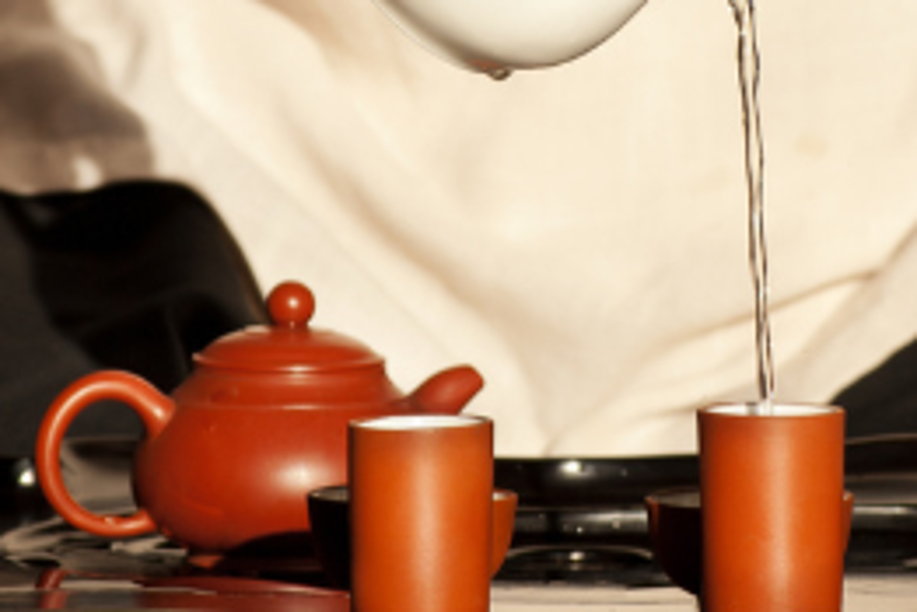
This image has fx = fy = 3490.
Query: Camera distance of the red clay teapot at [243, 431]?
Result: ~102 centimetres
Query: How far into the scene is the point at [694, 239], counting from the camera?
Result: ~136 centimetres
Query: Find the distance between the teapot lid at [288, 340] and the camera.
Result: ~105 centimetres
Query: Of the point at [694, 15] and the point at [257, 358], which has the smaller depth?
Result: the point at [257, 358]
Query: Give me the depth of the point at [719, 452].
Result: ~92 centimetres
